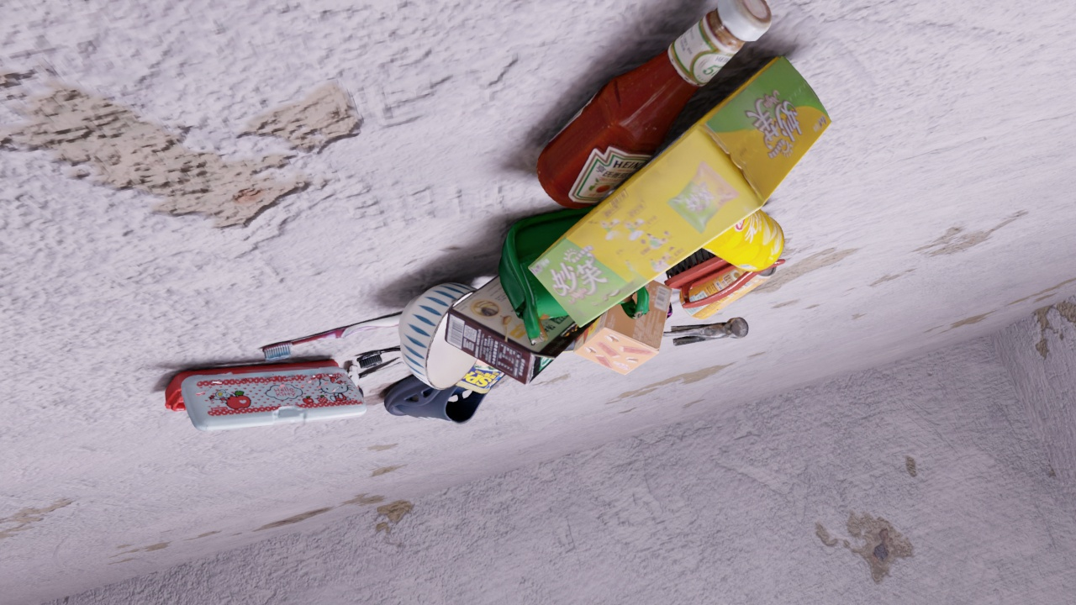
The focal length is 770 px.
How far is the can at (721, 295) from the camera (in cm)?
103.9
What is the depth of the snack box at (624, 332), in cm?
96.5
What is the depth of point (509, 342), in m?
0.76
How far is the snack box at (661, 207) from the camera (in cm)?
60.7
